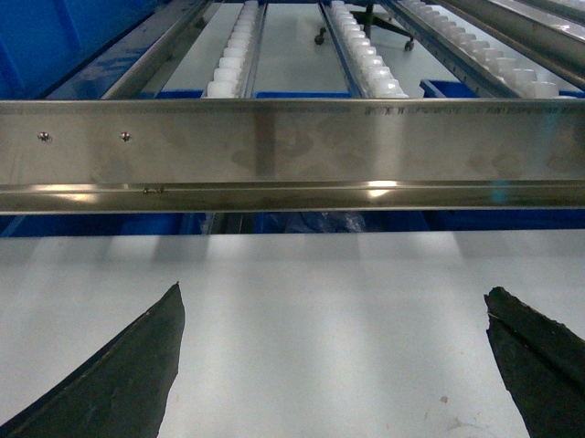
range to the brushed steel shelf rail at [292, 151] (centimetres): 26
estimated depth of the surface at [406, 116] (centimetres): 25
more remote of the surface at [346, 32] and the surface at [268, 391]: surface at [346, 32]
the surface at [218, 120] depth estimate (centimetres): 25
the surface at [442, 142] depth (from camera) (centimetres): 26
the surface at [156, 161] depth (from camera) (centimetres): 26
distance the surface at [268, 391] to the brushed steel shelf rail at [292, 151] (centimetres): 19
